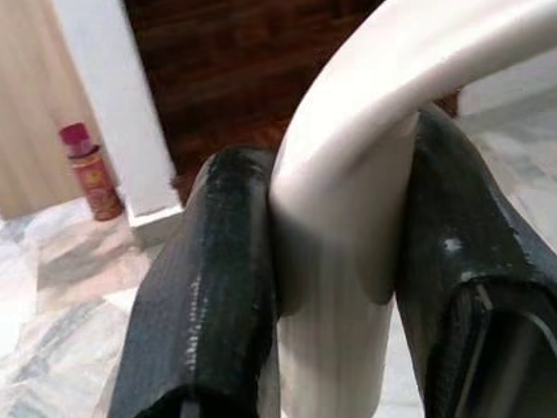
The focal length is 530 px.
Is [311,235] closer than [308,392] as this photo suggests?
Yes

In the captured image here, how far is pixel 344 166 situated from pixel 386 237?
15 mm

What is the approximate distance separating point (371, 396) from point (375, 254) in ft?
0.180

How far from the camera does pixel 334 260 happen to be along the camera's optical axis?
0.249 feet

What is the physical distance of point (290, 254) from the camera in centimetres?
7.8

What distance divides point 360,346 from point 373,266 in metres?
0.025

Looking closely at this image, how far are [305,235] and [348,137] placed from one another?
0.059ft

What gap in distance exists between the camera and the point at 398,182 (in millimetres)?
68

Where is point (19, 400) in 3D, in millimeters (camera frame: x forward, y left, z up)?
(1092, 519, -381)

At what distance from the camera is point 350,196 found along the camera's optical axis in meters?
0.067

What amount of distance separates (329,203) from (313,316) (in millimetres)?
24

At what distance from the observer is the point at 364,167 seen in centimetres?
6.4

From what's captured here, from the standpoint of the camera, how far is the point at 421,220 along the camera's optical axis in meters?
0.069

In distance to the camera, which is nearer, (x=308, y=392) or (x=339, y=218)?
(x=339, y=218)

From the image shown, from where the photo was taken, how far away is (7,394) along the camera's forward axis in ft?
3.633

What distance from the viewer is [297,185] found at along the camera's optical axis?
0.069 m

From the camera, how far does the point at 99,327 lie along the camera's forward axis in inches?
48.09

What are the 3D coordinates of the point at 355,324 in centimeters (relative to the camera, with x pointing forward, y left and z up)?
(8.8, -1.2, -1.8)

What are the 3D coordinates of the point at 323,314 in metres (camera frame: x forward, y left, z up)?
(0.084, -0.007, -0.016)
